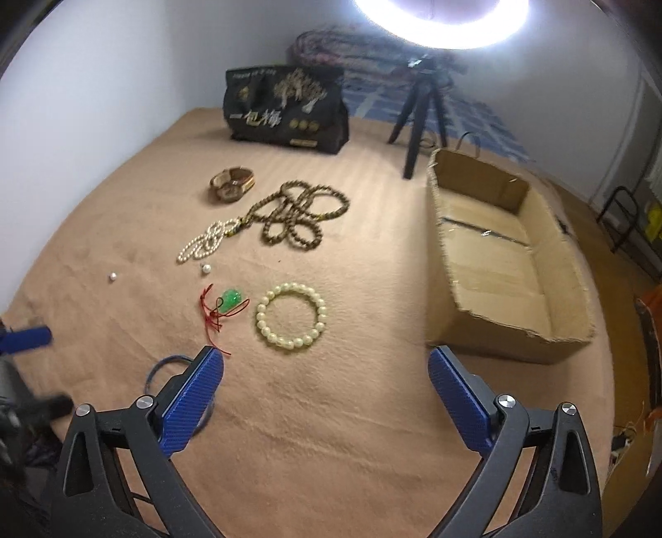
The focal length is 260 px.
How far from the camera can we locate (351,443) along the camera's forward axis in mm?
149

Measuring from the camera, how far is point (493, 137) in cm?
58.8

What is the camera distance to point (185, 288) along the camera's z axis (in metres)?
0.22

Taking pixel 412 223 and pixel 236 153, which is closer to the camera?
pixel 412 223

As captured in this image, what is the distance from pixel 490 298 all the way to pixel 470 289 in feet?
0.08

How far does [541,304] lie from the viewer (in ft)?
0.68

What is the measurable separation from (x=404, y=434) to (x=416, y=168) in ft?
1.23

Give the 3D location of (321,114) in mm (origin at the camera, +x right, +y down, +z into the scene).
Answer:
(-6, -248, 339)

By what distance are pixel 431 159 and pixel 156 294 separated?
33.9 cm

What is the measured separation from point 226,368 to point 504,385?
9.34 inches

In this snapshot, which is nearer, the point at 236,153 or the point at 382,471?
the point at 382,471

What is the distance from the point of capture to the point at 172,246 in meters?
0.26

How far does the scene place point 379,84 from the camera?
855 millimetres

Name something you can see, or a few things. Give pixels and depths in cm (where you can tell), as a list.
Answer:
- bangle [166, 366]
- watch [232, 182]: 29.8 cm
- tan blanket [331, 435]: 15.4 cm
- cream bead bracelet [291, 315]
- open cardboard box [497, 265]: 24.1 cm
- small black tripod [420, 120]: 30.8 cm

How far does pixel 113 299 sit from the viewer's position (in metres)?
0.21

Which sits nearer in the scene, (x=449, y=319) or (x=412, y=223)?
(x=449, y=319)

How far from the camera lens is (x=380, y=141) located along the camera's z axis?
1.401ft

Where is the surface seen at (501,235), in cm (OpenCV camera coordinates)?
(22.8, -5.2, 27.1)
